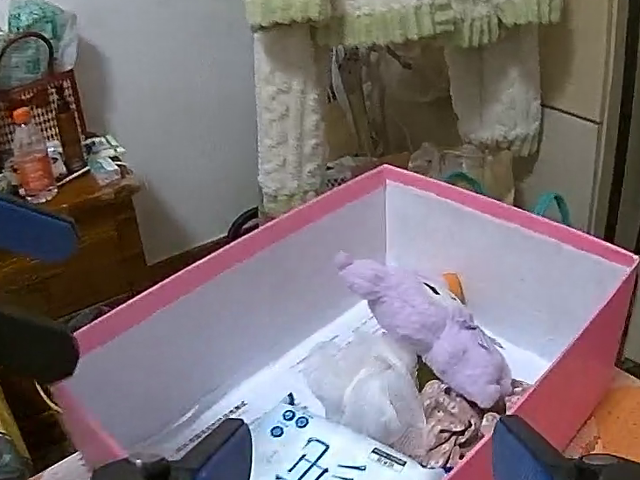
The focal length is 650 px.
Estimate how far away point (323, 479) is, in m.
0.351
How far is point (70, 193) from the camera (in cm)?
109.5
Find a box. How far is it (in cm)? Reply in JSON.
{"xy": [217, 336], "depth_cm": 40.9}
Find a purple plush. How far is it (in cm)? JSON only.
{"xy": [421, 316], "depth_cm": 36.3}
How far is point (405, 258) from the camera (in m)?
0.510
